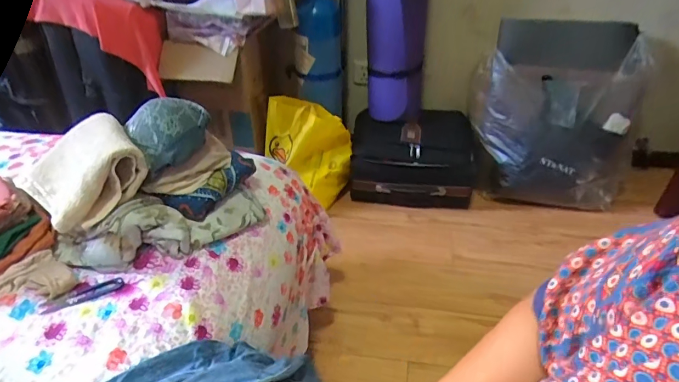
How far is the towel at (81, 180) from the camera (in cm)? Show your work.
Edge pixels: (52, 227), (140, 149)
Actual size ≈ 18.2 cm
Size in pixels = √((140 - 52)² + (227 - 149)²) = 118 px
Focal length ≈ 410 px
Distance = focal length · actual size / size in pixels = 410 · 18.2 / 118 = 63.2 cm
